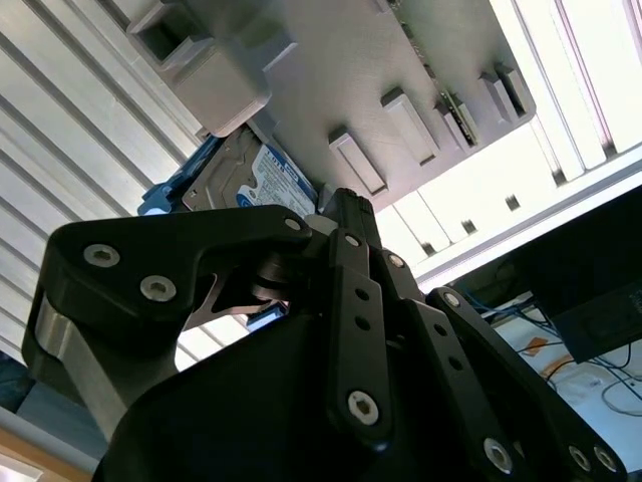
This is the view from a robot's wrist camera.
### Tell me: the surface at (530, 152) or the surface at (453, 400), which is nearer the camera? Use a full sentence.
Looking at the surface at (530, 152) and the surface at (453, 400), the camera sits closer to the surface at (453, 400).

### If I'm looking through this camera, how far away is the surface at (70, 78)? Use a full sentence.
The camera is separated from the surface at (70, 78) by 0.288 metres.

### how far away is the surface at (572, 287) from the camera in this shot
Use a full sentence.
The surface at (572, 287) has a depth from the camera of 1.024 metres.

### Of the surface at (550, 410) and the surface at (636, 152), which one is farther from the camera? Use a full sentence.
Given the surface at (636, 152) and the surface at (550, 410), the farther one from the lens is the surface at (636, 152).

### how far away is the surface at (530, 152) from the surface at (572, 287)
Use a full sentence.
Measured in 3D, the distance from the surface at (572, 287) to the surface at (530, 152) is 0.891 metres.

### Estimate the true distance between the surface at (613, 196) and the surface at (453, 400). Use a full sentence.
The distance of the surface at (613, 196) from the surface at (453, 400) is about 0.340 metres.

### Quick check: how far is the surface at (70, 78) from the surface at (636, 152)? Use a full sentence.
The vector from the surface at (70, 78) to the surface at (636, 152) has a length of 0.431 metres.

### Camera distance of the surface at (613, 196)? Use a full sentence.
The estimated depth of the surface at (613, 196) from the camera is 0.324 metres.

